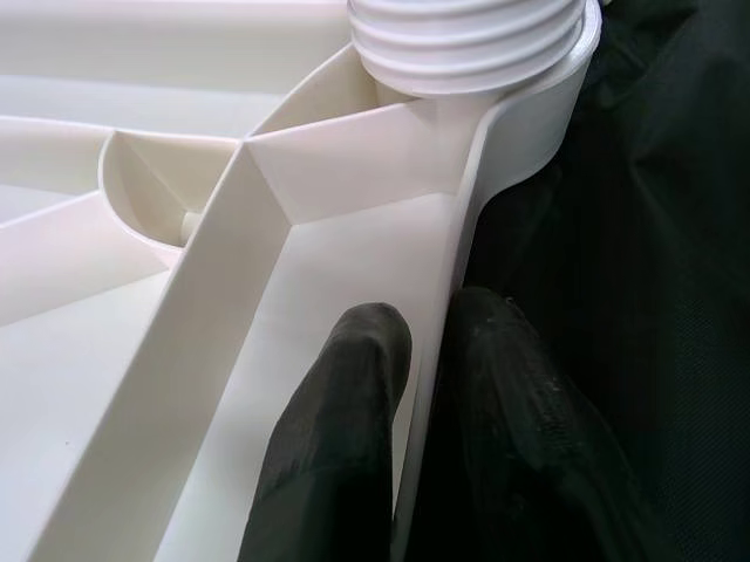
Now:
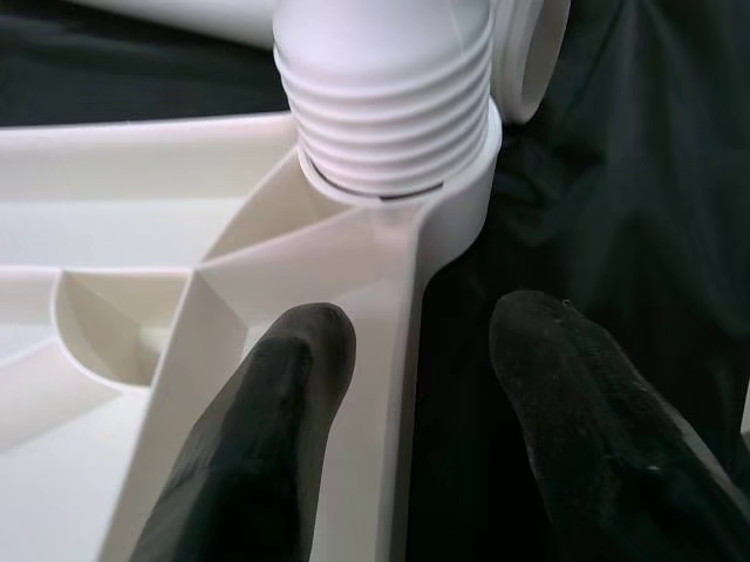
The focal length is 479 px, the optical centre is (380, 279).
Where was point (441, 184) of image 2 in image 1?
moved
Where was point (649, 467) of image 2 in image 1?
on the gripper
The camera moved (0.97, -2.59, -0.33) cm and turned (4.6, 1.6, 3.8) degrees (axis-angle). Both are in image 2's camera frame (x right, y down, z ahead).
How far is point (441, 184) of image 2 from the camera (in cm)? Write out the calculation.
Match in image 1: it moved, so can't triangulate
Depth by eye ~ 12.8 cm
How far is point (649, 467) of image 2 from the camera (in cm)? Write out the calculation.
Match in image 1: it moves with the camera, so can't triangulate
Depth by eye ~ 5.5 cm
